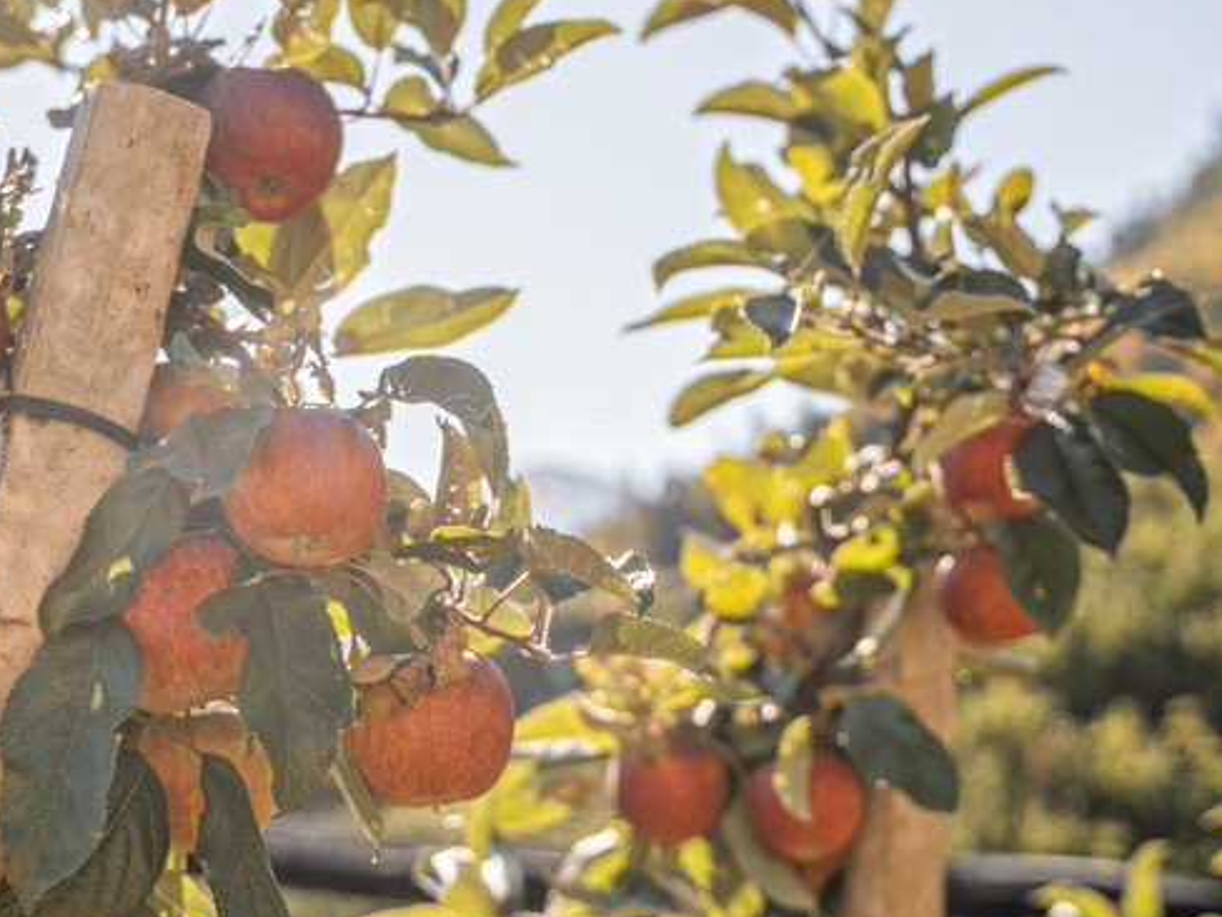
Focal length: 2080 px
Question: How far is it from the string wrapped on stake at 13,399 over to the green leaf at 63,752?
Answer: 149 mm

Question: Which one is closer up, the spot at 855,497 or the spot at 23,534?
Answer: the spot at 23,534

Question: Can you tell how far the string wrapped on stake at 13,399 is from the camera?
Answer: 814 mm

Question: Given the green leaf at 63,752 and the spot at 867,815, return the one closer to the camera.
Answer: the green leaf at 63,752

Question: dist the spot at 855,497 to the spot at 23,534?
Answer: 593 mm

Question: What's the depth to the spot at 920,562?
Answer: 1240 mm

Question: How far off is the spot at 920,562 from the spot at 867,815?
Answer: 154 mm

